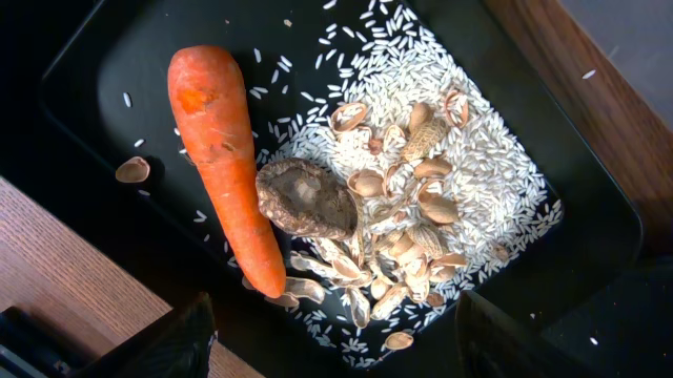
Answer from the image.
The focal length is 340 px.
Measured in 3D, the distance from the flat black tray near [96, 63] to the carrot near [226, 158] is 3.3 inches.
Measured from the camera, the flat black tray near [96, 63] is 6.5 inches away.
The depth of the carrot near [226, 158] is 6.0 inches.
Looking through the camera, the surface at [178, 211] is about 7.4 inches away.
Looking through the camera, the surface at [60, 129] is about 6.8 inches away.
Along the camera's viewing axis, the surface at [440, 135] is 6.7 inches out.
